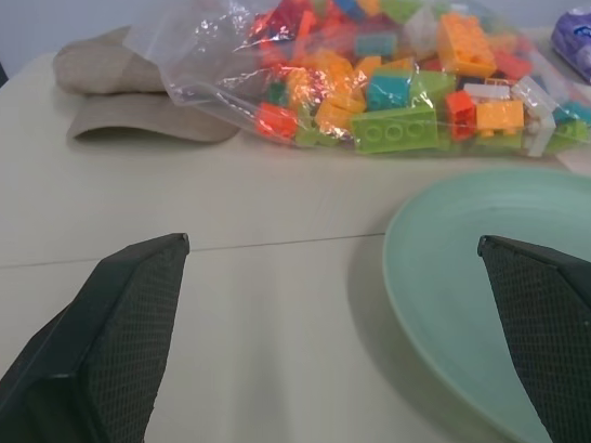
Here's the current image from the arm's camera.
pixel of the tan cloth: column 123, row 101
